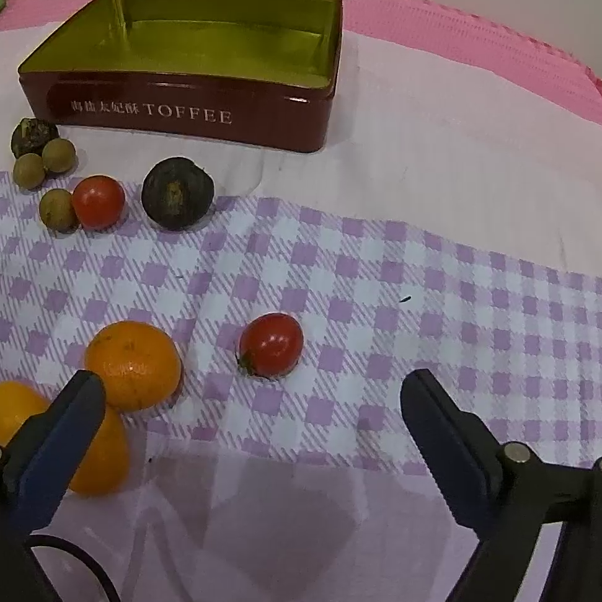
> Copying the photo's arrangement of the small brown-green round fruit at (58, 216) and the red tomato at (272, 342) onto a shelf, which side would the red tomato at (272, 342) occupy, right or left? Return JSON.
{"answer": "right"}
> If the red tomato at (272, 342) and the dark wrinkled fruit at (179, 191) were both pushed leftward across the camera's view, which of the dark wrinkled fruit at (179, 191) or the red tomato at (272, 342) would be in the lead? Return JSON.
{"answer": "the dark wrinkled fruit"}
> Which way in the image would the small brown-green round fruit at (58, 216) need to slide to cover the dark wrinkled fruit at (179, 191), right or left? Return JSON.
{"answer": "right"}
> Scrolling through this picture from its lower end, which of the small brown-green round fruit at (58, 216) or the red tomato at (272, 342) do you come across first? Return JSON.
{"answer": "the red tomato"}
